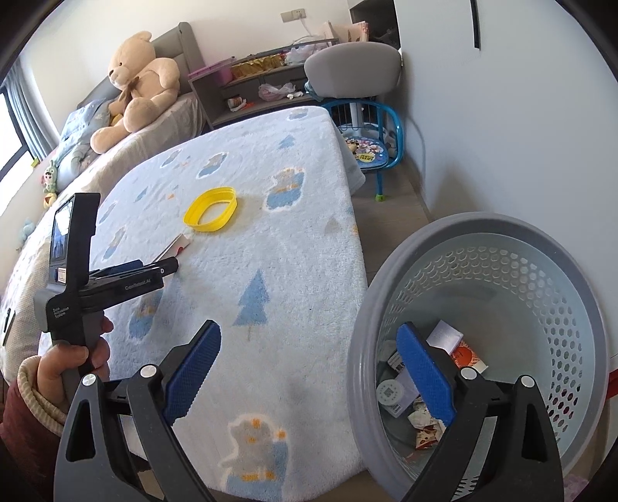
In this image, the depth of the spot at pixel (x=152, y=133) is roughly 85.0 centimeters.
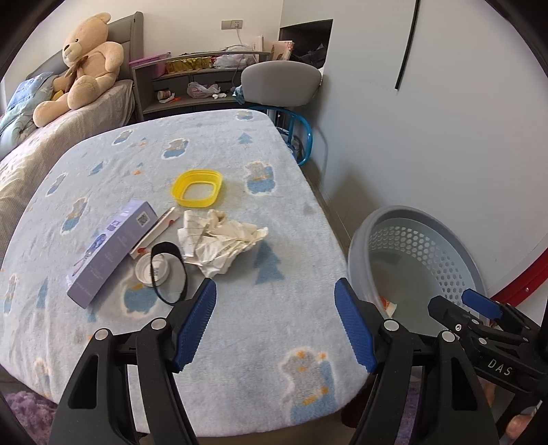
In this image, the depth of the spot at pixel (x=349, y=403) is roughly 14.5 centimeters.
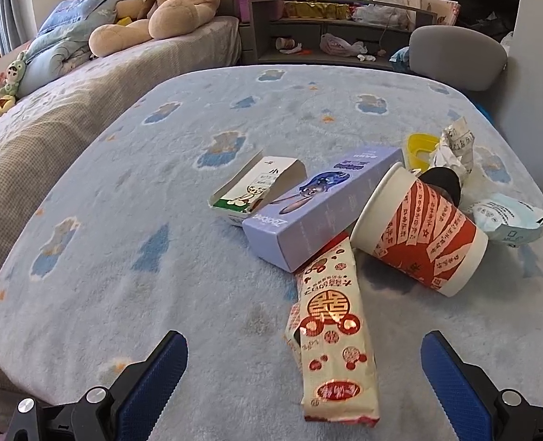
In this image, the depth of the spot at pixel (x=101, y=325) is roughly 18.6 centimeters.
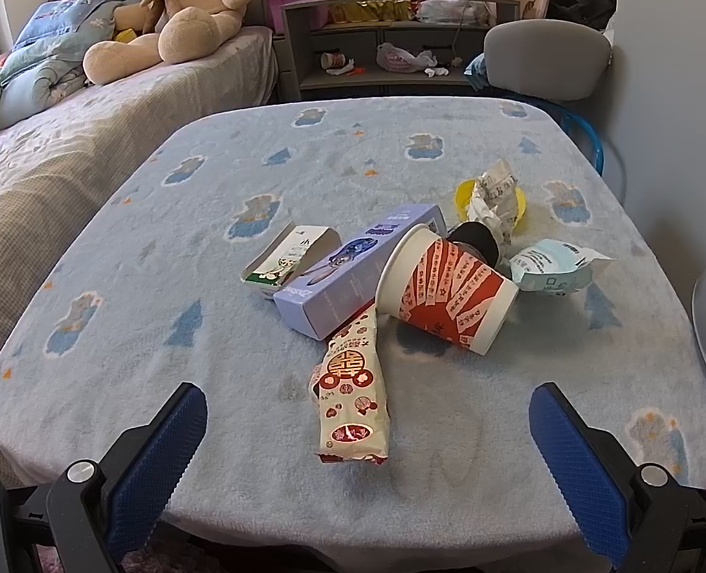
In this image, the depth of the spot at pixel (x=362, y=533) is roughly 18.7 centimeters.
